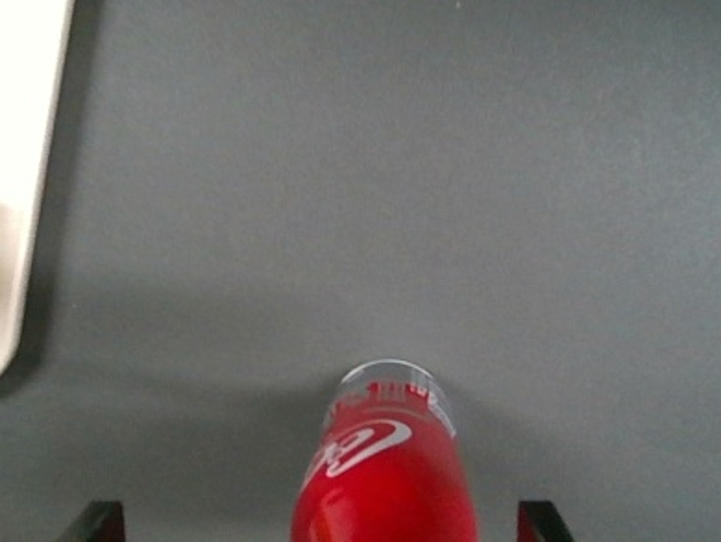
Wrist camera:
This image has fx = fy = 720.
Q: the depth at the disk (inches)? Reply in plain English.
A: This photo doesn't show any disk.
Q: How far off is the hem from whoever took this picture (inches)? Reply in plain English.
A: I don't see any hem in this image.
